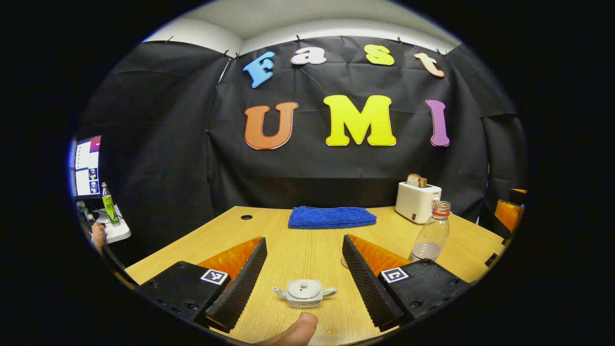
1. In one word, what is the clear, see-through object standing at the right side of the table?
Bottle
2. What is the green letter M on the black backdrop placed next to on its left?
The M is yellow; a U
3. I'm trying to tell which is farther from the camera, the spot at pixel (361, 159) or the point @ (312, 245).
the spot at pixel (361, 159)
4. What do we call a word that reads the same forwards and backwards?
A palindrome
5. Kindly provide the distance between the point @ (312, 245) and the toaster @ (416, 202).
41.3 cm
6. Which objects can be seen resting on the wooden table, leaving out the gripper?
Teapot, cloth, toaster, bottle
